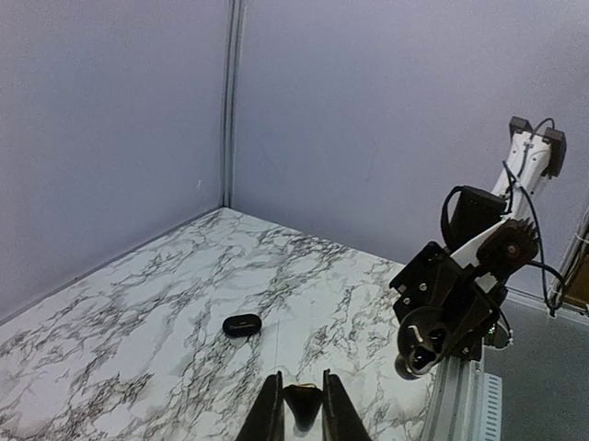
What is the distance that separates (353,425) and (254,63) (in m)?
0.92

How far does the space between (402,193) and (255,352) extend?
51.9 centimetres

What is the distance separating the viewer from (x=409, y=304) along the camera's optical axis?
26.0 centimetres

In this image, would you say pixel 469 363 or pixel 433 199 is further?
pixel 433 199

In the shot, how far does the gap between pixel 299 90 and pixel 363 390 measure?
0.72 meters

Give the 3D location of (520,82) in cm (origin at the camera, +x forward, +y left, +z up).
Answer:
(52.1, -49.1, 32.3)

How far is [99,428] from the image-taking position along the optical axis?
11.56 inches

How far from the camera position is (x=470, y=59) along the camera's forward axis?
559 mm

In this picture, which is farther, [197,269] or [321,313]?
[197,269]

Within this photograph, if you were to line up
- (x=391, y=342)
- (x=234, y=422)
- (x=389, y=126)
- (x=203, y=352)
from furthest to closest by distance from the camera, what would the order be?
(x=389, y=126)
(x=391, y=342)
(x=203, y=352)
(x=234, y=422)

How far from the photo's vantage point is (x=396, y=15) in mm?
594

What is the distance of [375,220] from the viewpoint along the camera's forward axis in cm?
80.8

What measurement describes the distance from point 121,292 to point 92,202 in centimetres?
21.6

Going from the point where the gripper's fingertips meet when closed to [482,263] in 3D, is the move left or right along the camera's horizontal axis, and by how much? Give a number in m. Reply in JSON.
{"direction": "right", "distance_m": 0.151}

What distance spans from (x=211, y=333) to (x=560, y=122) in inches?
33.48

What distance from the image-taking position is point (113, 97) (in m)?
0.55

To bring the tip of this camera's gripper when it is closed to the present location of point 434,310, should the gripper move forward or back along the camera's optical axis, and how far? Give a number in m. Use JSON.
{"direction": "forward", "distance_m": 0.099}

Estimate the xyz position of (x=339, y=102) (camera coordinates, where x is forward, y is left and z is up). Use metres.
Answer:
(0.744, -0.098, 0.316)

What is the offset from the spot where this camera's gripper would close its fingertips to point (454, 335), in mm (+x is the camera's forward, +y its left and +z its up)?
(113, -115, -29)

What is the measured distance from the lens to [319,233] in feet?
2.96

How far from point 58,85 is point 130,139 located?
0.22m

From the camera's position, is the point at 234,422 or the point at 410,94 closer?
the point at 234,422

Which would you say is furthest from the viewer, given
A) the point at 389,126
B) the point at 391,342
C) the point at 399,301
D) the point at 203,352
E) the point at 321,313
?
the point at 389,126

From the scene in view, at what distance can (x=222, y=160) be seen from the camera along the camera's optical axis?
0.94 meters

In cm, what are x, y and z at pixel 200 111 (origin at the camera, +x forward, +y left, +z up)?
(80.1, 28.1, 32.3)

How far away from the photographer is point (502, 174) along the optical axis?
383 millimetres

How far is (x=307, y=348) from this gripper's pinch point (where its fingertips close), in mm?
419
